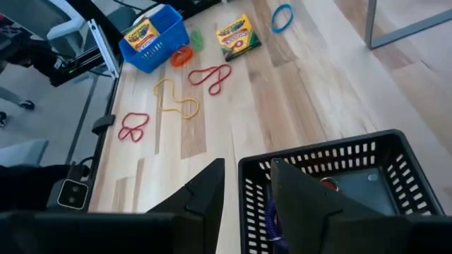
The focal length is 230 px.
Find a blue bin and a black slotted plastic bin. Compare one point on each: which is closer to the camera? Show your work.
Blue bin: at (146, 59), depth ≈ 49.8 cm
Black slotted plastic bin: at (377, 152), depth ≈ 22.0 cm
Compare the depths: 22.0 < 49.8
Closer: black slotted plastic bin
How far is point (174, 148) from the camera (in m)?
0.378
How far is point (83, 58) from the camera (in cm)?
70.0
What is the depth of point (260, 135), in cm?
32.2
